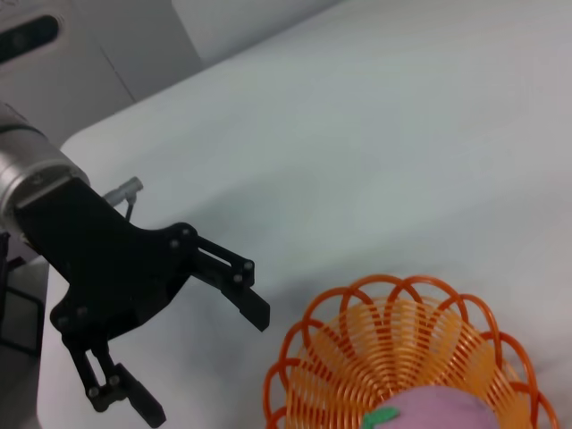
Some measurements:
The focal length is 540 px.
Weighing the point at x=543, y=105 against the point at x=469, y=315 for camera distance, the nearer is the point at x=469, y=315.
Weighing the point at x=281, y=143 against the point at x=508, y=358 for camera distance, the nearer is the point at x=508, y=358.
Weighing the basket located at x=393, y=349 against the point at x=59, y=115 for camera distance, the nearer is the basket located at x=393, y=349.
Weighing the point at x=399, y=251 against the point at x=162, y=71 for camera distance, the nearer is the point at x=399, y=251.
